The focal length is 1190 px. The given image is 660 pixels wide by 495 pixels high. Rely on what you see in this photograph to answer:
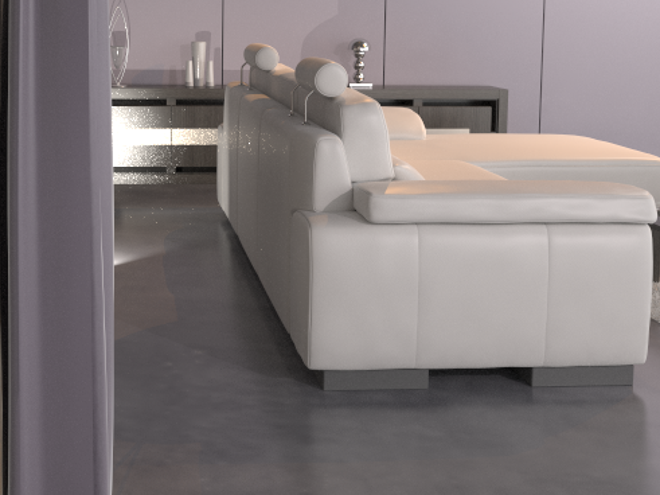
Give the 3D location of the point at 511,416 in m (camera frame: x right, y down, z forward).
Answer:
(0.45, 0.42, 3.08)

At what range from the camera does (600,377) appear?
11.0 ft

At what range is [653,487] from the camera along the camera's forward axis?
2.66 m

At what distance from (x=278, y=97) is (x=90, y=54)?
3.00 m

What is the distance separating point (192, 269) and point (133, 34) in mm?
2836

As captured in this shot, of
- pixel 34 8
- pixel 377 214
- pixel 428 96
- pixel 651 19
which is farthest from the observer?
pixel 651 19

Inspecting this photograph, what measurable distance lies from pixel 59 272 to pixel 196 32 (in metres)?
5.78

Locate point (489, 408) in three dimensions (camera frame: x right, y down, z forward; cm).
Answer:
(40, 40, 313)

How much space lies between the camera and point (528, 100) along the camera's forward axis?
7.53 meters

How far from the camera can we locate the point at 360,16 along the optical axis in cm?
724

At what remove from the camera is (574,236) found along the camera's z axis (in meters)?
3.23

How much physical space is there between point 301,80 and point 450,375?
988 millimetres

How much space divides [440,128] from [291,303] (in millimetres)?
3792

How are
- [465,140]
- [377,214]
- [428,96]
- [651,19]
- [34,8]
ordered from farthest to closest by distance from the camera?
[651,19] > [428,96] > [465,140] > [377,214] > [34,8]

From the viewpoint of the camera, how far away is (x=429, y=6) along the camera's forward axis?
730cm

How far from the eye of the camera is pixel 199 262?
4744 mm

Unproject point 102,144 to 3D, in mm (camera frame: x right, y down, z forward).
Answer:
(-317, -143, 1639)

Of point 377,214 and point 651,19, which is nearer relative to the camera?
point 377,214

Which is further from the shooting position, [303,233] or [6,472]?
[303,233]

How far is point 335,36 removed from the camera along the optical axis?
23.7 feet

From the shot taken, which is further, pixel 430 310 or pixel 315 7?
pixel 315 7

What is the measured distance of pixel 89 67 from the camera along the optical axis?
1538 millimetres

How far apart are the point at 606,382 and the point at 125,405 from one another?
4.27 ft
